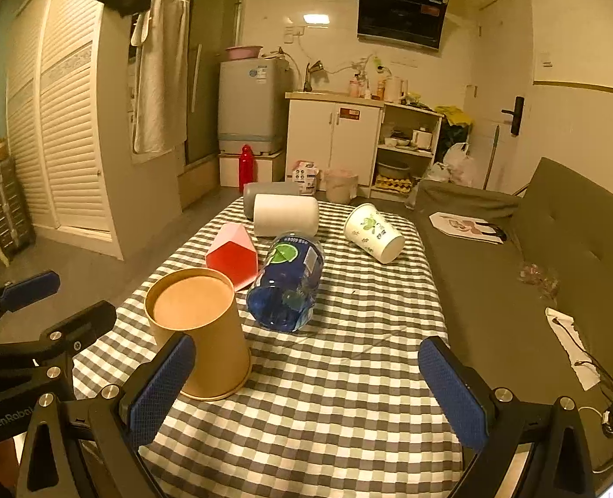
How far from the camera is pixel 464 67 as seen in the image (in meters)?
1.688

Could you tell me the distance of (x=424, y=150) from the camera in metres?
1.933

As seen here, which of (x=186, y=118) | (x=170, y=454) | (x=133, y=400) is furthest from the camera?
(x=186, y=118)

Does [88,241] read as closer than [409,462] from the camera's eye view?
No

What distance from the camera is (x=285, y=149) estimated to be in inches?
86.50

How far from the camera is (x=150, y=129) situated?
113.3 centimetres

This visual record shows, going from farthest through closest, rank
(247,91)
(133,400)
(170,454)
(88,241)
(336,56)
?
(336,56), (247,91), (88,241), (170,454), (133,400)

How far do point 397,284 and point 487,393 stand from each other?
30.6 cm

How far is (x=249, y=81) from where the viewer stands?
1.700 m

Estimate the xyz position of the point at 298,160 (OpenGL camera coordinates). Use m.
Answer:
(-0.063, 0.700, -2.063)

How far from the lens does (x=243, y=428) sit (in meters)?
0.176

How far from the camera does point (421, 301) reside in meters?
0.327

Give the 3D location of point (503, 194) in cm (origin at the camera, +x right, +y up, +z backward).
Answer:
(97.5, 27.9, -105.1)

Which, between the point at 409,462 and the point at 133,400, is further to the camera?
the point at 409,462

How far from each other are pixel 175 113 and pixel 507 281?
1.809 metres

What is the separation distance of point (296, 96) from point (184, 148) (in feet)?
3.010

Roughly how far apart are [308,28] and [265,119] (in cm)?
105.2

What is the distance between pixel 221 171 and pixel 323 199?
88.2 centimetres

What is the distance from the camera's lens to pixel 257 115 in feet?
6.047

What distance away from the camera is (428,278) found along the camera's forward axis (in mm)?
376

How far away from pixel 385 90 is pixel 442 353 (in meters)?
2.251

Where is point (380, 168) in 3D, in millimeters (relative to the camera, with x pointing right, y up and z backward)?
(601, 655, -2070)

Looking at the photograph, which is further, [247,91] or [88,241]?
[247,91]
